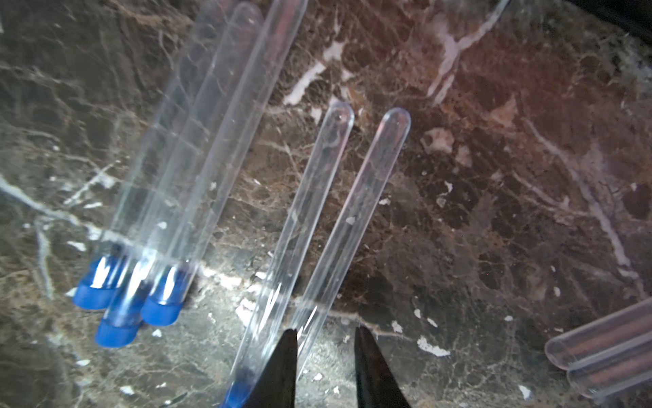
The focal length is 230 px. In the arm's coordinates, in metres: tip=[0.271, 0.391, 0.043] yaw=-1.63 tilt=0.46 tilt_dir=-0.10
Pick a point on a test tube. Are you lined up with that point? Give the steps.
Test tube: at (261, 337)
Going straight down, the gripper lands at: (323, 313)
Offset right in the image ≈ -0.032 m
Offset up in the image ≈ -0.013 m
Image right, in the arm's axes = (cos(yaw), sin(yaw)) = (cos(-1.63), sin(-1.63)) = (-0.059, -0.998)
Image up, in the arm's axes = (-sin(yaw), cos(yaw)) = (0.998, -0.059)
Move = offset right · image right + offset up · image up = -0.032 · (-0.059, -0.998) + (-0.013) · (0.998, -0.059) = (-0.011, 0.033) m
New position = tip + move = (0.271, 0.391) + (-0.011, 0.033) = (0.260, 0.424) m
Distance to move = √((-0.011)² + 0.033²) = 0.035 m
Lined up (within 0.02 m)? 0.035 ≥ 0.02, so no
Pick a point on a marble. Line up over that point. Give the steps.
Marble: at (503, 251)
Going straight down, the gripper lands at: (323, 313)
Offset right in the image ≈ 0.095 m
Offset up in the image ≈ 0.031 m
Image right, in the arm's axes = (cos(yaw), sin(yaw)) = (cos(-1.63), sin(-1.63)) = (-0.059, -0.998)
Image up, in the arm's axes = (-sin(yaw), cos(yaw)) = (0.998, -0.059)
Move = offset right · image right + offset up · image up = 0.095 · (-0.059, -0.998) + 0.031 · (0.998, -0.059) = (0.025, -0.097) m
New position = tip + move = (0.271, 0.391) + (0.025, -0.097) = (0.296, 0.294) m
Distance to move = √(0.025² + (-0.097)²) = 0.100 m
Lined up before moving (within 0.02 m)? 0.100 ≥ 0.02, so no
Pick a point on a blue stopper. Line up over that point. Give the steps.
Blue stopper: at (112, 337)
Going straight down, the gripper lands at: (323, 313)
Offset right in the image ≈ -0.098 m
Offset up in the image ≈ -0.005 m
Image right, in the arm's axes = (cos(yaw), sin(yaw)) = (cos(-1.63), sin(-1.63)) = (-0.059, -0.998)
Image up, in the arm's axes = (-sin(yaw), cos(yaw)) = (0.998, -0.059)
Move = offset right · image right + offset up · image up = -0.098 · (-0.059, -0.998) + (-0.005) · (0.998, -0.059) = (0.001, 0.098) m
New position = tip + move = (0.271, 0.391) + (0.001, 0.098) = (0.272, 0.489) m
Distance to move = √(0.001² + 0.098²) = 0.098 m
Lined up before moving (within 0.02 m)? 0.098 ≥ 0.02, so no
